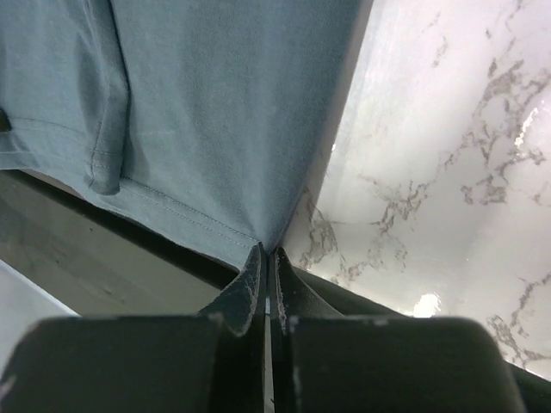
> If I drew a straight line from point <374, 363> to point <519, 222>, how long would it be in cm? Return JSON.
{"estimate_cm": 9.9}
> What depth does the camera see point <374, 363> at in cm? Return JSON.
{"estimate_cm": 3.1}
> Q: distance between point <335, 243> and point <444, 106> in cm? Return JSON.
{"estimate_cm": 6.6}
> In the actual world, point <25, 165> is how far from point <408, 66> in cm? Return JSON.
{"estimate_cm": 24.9}
